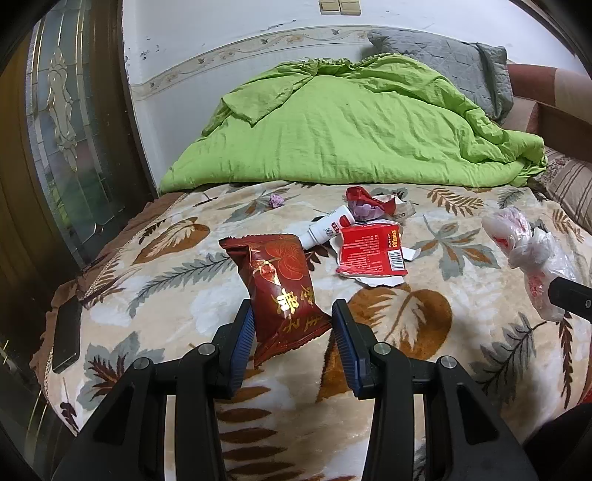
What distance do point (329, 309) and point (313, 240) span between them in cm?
10.8

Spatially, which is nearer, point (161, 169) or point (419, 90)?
point (419, 90)

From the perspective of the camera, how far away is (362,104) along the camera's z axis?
0.57 metres

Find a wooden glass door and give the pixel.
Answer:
[63,122]

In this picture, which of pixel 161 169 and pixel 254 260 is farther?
pixel 161 169

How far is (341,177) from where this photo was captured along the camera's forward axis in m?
0.53

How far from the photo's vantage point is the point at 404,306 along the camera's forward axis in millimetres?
215

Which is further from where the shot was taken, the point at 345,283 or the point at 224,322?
the point at 345,283

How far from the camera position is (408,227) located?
1.120ft

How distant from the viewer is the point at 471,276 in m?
0.23

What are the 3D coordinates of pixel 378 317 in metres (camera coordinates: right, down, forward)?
(0.084, 0.071, 0.209)

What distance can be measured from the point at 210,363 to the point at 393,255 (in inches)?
10.08

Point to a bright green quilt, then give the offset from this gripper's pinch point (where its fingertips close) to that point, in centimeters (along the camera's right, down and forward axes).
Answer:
(352, 126), offset (16.0, -37.0, 42.7)

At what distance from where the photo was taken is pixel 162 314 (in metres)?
0.24

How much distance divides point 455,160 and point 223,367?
722 millimetres

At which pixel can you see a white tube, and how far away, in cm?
[328, 228], 29.6 cm

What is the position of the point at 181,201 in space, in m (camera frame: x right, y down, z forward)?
(-0.316, -0.128, 0.573)

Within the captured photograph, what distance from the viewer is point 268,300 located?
103mm

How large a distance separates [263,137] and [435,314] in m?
0.57

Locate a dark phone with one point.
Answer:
(67, 337)

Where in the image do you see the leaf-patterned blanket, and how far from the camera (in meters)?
(407,333), 0.185 meters

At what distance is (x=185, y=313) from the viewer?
0.788 feet

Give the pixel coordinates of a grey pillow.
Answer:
[444, 56]
